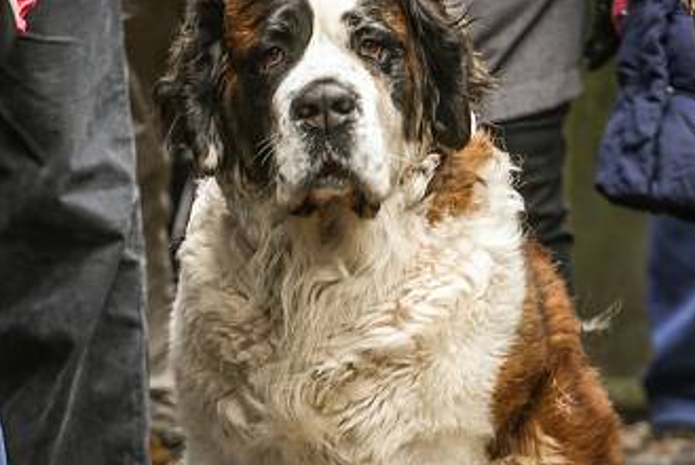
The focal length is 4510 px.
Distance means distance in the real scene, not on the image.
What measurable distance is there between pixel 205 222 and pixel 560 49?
56.2 inches

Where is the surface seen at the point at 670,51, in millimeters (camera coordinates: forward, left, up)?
(9582, -684, 382)

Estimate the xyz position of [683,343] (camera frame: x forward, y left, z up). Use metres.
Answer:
(15.00, -1.11, -0.37)

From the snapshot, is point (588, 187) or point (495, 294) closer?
point (495, 294)

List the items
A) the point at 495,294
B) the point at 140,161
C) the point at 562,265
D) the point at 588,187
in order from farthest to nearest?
the point at 588,187
the point at 140,161
the point at 562,265
the point at 495,294

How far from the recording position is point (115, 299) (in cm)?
942

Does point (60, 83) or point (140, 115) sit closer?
point (60, 83)

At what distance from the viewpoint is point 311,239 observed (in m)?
8.09

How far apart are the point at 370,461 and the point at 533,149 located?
1746 millimetres

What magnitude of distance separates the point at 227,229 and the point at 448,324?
0.54 meters

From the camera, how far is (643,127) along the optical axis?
9703 mm

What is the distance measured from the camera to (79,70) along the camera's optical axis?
9.00 metres

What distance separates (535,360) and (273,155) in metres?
0.63

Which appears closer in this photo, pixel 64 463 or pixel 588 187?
pixel 64 463

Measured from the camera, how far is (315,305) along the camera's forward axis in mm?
8039

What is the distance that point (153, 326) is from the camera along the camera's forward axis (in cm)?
1261

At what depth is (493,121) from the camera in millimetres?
9312

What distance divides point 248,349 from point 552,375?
607 millimetres

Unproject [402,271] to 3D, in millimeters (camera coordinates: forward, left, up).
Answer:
(8036, -98, -70)

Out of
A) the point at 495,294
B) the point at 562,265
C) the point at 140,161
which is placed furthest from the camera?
the point at 140,161

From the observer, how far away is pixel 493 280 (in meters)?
8.09

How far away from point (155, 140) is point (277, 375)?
395 centimetres

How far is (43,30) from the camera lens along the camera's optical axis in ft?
29.2
